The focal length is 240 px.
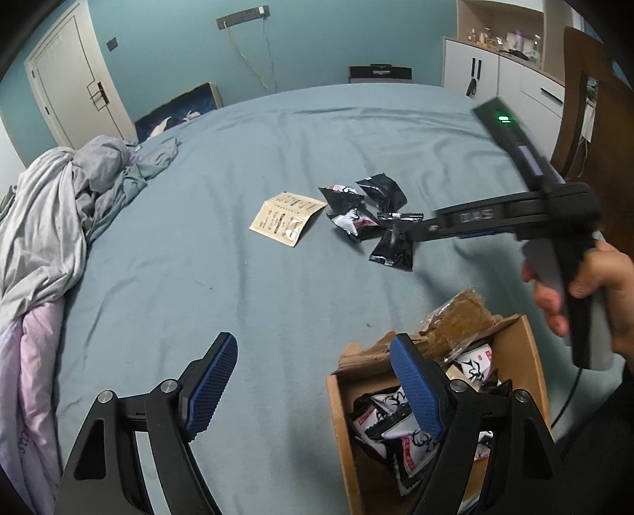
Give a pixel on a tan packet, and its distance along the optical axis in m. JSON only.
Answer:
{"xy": [285, 218], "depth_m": 0.317}

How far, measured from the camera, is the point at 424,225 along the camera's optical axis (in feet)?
0.654

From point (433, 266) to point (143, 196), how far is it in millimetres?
595

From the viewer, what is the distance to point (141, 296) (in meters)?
0.294

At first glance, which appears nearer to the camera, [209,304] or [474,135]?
[209,304]

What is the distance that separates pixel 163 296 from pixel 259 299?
147 millimetres

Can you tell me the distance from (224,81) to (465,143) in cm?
161.0

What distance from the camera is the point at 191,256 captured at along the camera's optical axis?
1.052 ft

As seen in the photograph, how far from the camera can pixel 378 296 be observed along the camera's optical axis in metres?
0.256

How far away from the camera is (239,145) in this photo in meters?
0.490

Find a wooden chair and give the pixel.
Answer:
(611, 142)

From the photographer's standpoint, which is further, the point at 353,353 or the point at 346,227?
the point at 346,227

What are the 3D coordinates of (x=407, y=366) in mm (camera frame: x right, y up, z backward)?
(39, -41, -93)

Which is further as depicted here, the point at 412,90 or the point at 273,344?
the point at 412,90

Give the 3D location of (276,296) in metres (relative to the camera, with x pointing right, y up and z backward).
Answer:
(-0.043, -0.030, -0.271)

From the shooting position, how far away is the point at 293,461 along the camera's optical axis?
6.87 inches

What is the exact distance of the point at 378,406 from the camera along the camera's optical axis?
0.600 ft

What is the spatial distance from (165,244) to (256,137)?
1.080 ft

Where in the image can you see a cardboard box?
(342,399)

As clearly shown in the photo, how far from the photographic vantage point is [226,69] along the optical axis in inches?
45.27
